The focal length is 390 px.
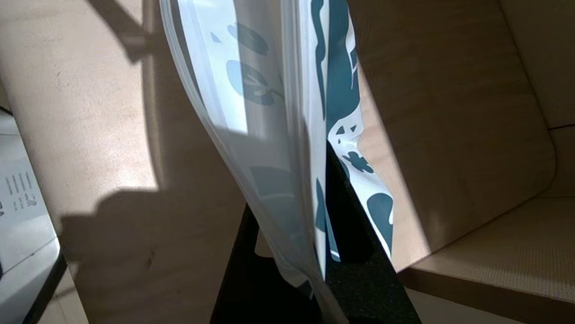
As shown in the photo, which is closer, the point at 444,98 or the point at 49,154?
the point at 49,154

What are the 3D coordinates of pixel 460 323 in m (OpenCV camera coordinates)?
(0.098, 0.091, 0.226)

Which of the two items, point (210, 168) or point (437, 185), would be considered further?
point (437, 185)

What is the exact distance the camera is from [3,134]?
24.46 inches

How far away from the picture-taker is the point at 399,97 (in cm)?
27.8

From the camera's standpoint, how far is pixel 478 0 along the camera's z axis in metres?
0.32

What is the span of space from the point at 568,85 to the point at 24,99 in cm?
36.9

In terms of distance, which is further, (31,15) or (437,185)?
(437,185)

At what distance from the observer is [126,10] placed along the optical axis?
0.704 ft

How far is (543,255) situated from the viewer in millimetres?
217

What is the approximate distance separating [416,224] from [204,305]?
0.15 meters

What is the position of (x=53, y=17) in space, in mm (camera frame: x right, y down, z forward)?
(-127, -79, 201)

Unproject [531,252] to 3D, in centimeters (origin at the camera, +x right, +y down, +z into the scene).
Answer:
(13.6, 5.0, 22.5)

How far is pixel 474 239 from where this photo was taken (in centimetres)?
27.3

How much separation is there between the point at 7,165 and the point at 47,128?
538mm

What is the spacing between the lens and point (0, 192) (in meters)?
0.61

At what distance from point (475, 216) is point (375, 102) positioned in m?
0.11

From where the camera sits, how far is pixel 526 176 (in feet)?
1.02

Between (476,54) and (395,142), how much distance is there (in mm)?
108

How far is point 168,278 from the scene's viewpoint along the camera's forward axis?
20.9cm

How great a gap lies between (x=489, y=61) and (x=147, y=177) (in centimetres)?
27.2
